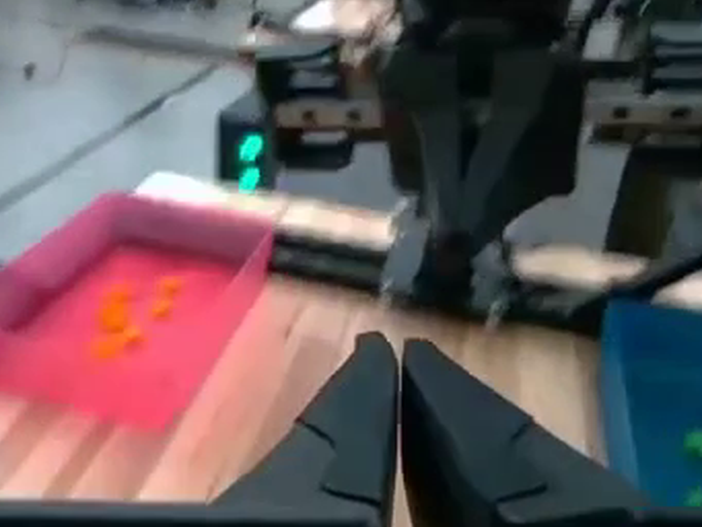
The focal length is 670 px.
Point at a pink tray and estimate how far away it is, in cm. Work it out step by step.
Position in the image: (23, 320)
Opposite edges: (0, 269), (234, 333)
Span in pixels = sqrt((234 - 0)^2 + (333 - 269)^2) = 243 px
True span ≈ 20.3 cm
Distance = focal length * true span / span in pixels = 670 * 20.3 / 243 = 56.0 cm
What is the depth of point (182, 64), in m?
4.413
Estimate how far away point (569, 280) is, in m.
0.719
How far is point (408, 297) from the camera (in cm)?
67.6
